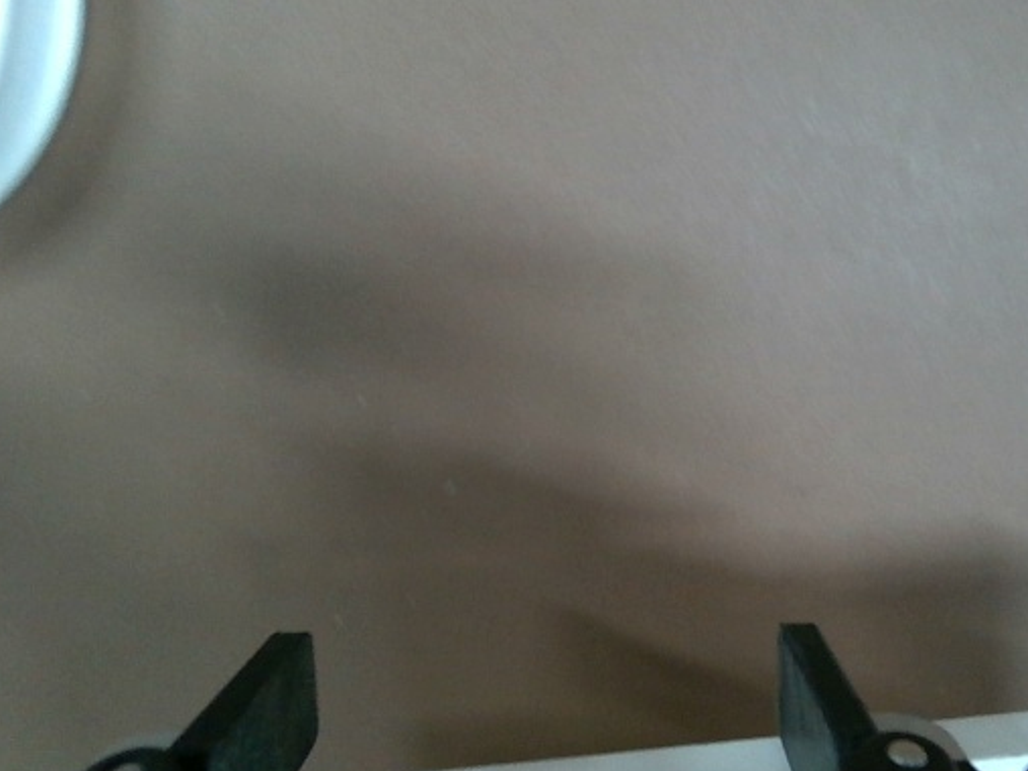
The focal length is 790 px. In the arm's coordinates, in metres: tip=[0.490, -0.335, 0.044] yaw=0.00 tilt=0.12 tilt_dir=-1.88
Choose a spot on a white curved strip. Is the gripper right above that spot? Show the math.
White curved strip: pixel (23, 15)
Going straight down, the gripper lands at: (569, 539)
Error right in the image ≈ -0.119 m
Error up in the image ≈ 0.136 m
Image right, in the arm's axes = (cos(yaw), sin(yaw)) = (cos(0.00), sin(0.00)) = (1.000, 0.000)
Image up, in the arm's axes = (-sin(yaw), cos(yaw)) = (0.000, 1.000)
Move = error right × image right + error up × image up = -0.119 × (1.000, 0.000) + 0.136 × (0.000, 1.000) = (-0.119, 0.136) m
Target = tip + move = (0.490, -0.335) + (-0.119, 0.136) = (0.371, -0.199) m
Length of the move = √((-0.119)² + 0.136²) = 0.181 m
Lined up (within 0.02 m)? 0.181 ≥ 0.02, so no
